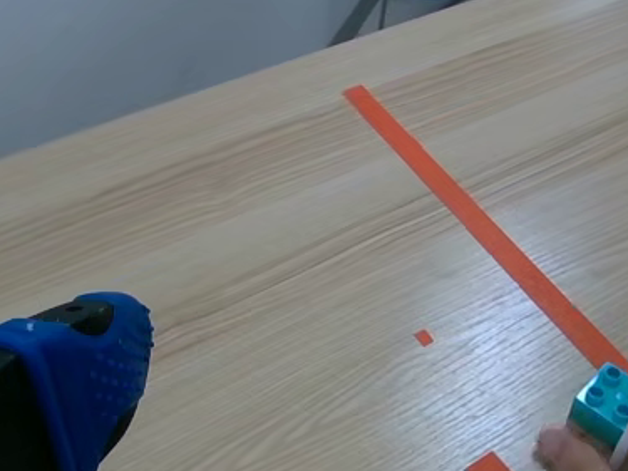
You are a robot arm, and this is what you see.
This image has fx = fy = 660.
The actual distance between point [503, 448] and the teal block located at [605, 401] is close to 2.3 inches.
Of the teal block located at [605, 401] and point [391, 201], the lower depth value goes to the teal block located at [605, 401].
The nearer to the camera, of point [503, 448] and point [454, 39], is point [503, 448].
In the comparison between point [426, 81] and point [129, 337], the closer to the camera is point [129, 337].
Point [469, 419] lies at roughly 13.7 inches from the camera.
